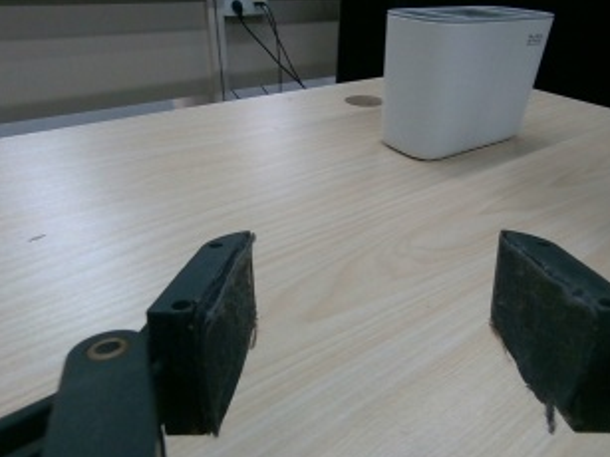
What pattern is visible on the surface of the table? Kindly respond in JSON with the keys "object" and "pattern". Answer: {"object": "table", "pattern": "wood grain"}
Depth of the spot at column 259, row 70 from the viewer? Use millimeters. Leave out the unit. Answer: 1694
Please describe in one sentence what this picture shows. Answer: The picture shows two dark gripper fingers in front of a light wood-grained tabletop, with a white appliance-like object standing towards the back and cables hanging near the wall.
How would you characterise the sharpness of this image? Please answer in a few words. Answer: Somewhat soft, with limited fine detail.
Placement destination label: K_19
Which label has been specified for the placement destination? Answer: The specified placement destination label is K_19.
